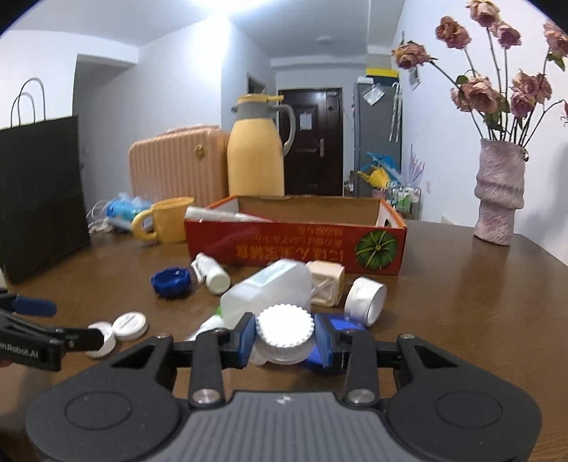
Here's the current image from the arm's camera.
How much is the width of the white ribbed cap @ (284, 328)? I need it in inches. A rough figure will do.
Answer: 1 in
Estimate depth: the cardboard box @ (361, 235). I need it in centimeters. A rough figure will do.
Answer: 34 cm
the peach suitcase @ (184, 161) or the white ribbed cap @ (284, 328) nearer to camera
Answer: The white ribbed cap
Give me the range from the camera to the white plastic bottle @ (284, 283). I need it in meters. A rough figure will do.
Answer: 0.22 m
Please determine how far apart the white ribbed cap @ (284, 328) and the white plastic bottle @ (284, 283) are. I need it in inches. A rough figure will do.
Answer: 3 in
